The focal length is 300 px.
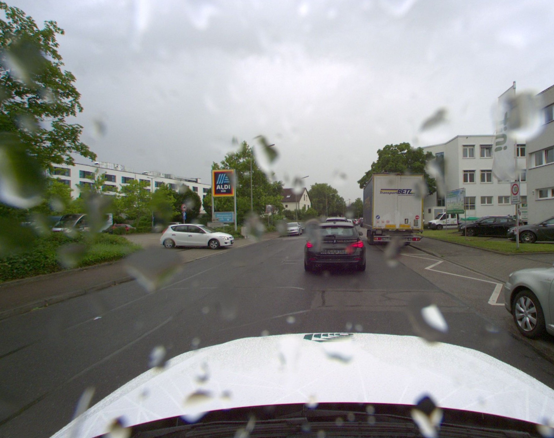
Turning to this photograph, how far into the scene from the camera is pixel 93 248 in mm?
14032

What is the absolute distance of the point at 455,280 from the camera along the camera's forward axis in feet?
23.3

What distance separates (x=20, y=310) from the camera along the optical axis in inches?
271

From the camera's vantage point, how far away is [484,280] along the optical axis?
705 centimetres

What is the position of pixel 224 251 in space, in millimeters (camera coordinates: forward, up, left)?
(17651, -1772, 2746)

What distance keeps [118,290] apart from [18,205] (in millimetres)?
3908

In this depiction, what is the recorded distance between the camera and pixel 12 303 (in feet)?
23.9

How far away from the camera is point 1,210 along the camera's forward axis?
9.23m

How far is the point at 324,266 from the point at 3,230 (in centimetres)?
895

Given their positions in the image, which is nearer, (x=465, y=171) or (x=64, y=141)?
(x=64, y=141)

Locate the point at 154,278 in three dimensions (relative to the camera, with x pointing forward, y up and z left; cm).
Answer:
(991, -176, 359)

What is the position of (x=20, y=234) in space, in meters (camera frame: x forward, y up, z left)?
(10.14, -0.45, 7.28)

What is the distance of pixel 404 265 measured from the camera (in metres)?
9.51

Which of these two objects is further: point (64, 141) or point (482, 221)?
point (482, 221)

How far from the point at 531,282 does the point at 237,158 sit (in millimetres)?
38769

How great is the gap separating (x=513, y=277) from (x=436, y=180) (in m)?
47.2

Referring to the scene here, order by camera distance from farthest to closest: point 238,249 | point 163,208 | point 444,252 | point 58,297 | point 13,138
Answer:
point 163,208
point 238,249
point 444,252
point 13,138
point 58,297

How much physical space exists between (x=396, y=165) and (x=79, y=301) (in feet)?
146

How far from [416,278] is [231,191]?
2309 cm

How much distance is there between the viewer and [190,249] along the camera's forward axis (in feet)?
61.9

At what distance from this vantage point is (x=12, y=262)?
30.7ft

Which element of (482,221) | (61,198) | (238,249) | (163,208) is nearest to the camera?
(238,249)

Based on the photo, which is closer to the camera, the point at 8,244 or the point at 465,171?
the point at 8,244
